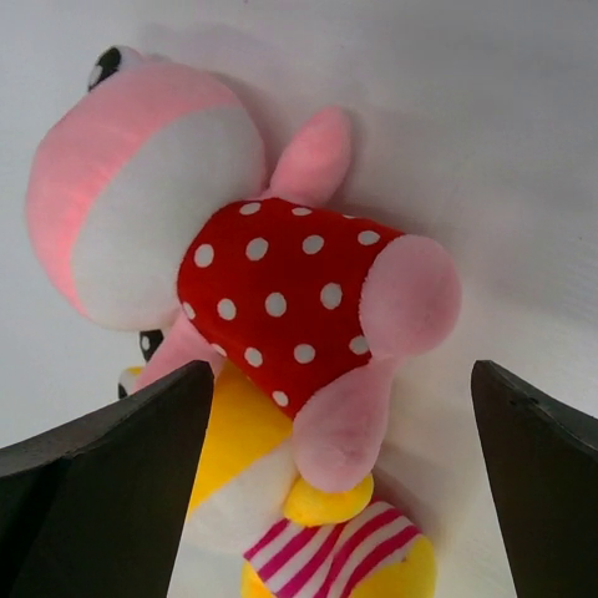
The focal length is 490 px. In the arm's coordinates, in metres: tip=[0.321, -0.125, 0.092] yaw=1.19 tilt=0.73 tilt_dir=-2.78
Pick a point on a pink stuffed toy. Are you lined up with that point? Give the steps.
Pink stuffed toy: at (161, 227)
Where the gripper would land if it went straight down: (366, 349)
Gap right in the image ≈ -0.077 m
Gap up in the image ≈ 0.035 m
Image right, in the arm's axes = (cos(yaw), sin(yaw)) = (cos(1.19), sin(1.19)) = (0.372, 0.928)
Image up, in the arm's axes = (-sin(yaw), cos(yaw)) = (-0.928, 0.372)
Move = gap right × image right + gap up × image up = -0.077 × (0.372, 0.928) + 0.035 × (-0.928, 0.372) = (-0.061, -0.058) m
Goal = tip + move = (0.321, -0.125) + (-0.061, -0.058) = (0.260, -0.183) m
Distance to move = √((-0.061)² + (-0.058)²) = 0.084 m
Lined up (within 0.02 m)? 0.084 ≥ 0.02, so no
